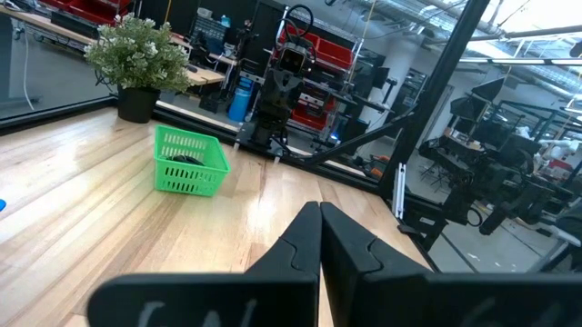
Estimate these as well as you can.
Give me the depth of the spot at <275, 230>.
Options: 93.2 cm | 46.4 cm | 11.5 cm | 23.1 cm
46.4 cm
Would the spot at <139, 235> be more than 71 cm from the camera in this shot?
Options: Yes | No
No
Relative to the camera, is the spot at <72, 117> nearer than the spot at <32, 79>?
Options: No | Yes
Yes
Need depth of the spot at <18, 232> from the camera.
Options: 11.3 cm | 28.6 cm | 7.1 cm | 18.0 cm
28.6 cm
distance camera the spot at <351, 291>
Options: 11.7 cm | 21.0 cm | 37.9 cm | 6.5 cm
6.5 cm
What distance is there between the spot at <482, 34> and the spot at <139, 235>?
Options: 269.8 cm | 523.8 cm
523.8 cm
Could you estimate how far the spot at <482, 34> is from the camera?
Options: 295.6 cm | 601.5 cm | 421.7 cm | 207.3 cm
421.7 cm
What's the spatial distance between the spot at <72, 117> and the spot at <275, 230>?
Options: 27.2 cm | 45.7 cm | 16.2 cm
45.7 cm
